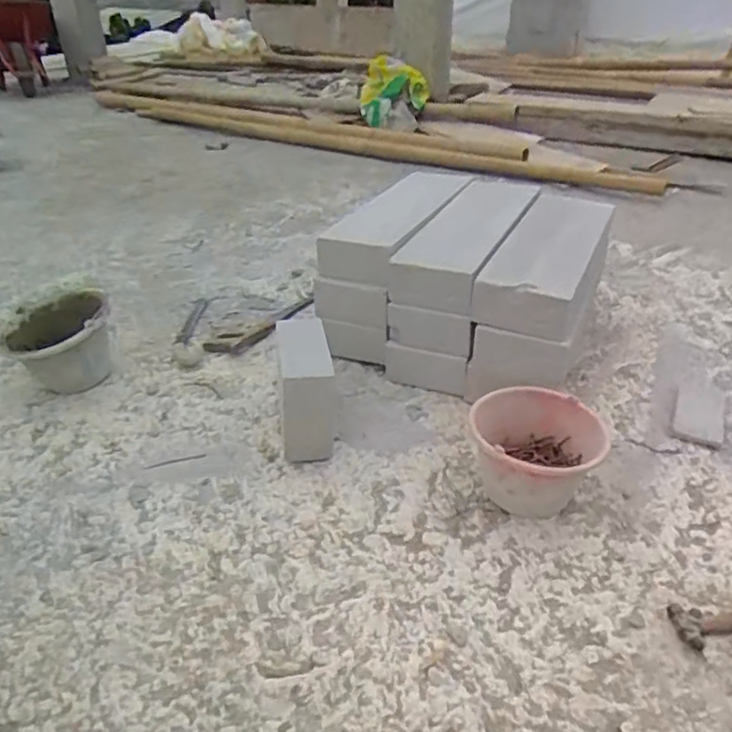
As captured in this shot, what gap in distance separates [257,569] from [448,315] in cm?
67.0

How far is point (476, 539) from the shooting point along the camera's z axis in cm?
116.2

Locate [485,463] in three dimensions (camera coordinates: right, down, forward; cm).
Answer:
(24.4, 20.0, 131.2)

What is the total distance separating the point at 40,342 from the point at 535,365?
1.080m

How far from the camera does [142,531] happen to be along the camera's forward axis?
3.754 feet

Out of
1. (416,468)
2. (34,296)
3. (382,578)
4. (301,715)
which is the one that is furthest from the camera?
(34,296)

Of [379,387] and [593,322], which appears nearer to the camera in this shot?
[379,387]

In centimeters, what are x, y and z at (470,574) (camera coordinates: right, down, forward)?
(17.7, 35.5, 109.1)

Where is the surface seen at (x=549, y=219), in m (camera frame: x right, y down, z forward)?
(0.481, -0.385, 1.685)

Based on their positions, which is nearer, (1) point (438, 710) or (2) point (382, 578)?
(1) point (438, 710)

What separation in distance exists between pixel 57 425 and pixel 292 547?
1.990 ft

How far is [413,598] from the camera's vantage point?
1.050 metres

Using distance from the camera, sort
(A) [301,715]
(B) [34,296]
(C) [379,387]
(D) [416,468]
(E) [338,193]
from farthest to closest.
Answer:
(E) [338,193]
(B) [34,296]
(C) [379,387]
(D) [416,468]
(A) [301,715]

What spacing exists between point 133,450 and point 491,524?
728mm

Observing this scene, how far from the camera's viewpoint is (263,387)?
4.957ft

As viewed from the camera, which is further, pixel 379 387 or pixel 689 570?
pixel 379 387

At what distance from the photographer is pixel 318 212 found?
8.226ft

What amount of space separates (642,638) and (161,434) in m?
0.973

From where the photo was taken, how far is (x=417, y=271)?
4.593ft

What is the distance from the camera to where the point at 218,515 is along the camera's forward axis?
3.898ft

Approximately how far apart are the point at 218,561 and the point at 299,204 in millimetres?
1755

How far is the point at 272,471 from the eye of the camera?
1287 millimetres

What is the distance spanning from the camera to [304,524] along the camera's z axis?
1.177 meters
